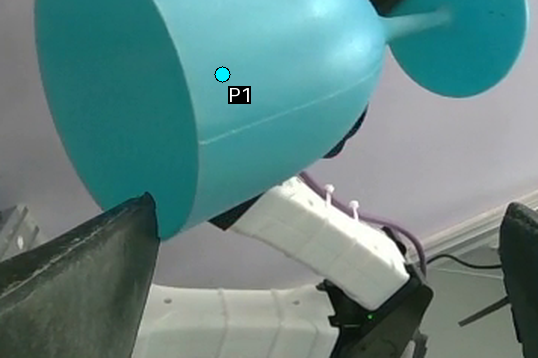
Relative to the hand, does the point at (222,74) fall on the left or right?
Relative to the end effector, the point at (222,74) falls on the left.
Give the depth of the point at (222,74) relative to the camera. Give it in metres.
By my estimate, the point at (222,74) is 0.134 meters from the camera.
